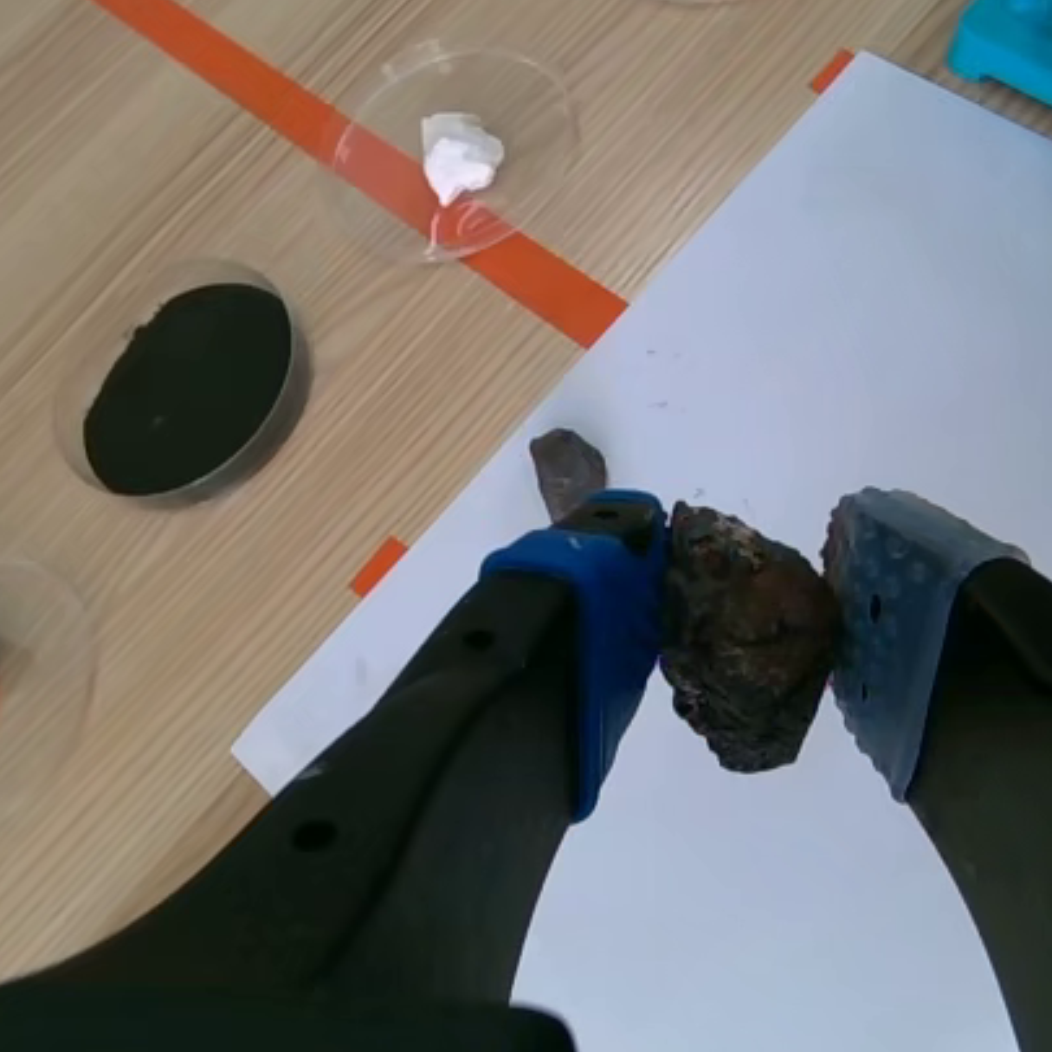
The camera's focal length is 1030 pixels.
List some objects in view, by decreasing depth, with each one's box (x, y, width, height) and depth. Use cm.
1. clear petri dish: [322, 42, 257, 223], 35.9 cm
2. clear petri dish: [52, 260, 260, 247], 34.3 cm
3. black powder: [83, 283, 221, 213], 34.1 cm
4. white crumpled piece: [421, 112, 86, 96], 33.8 cm
5. dark gray rock: [530, 429, 78, 93], 28.4 cm

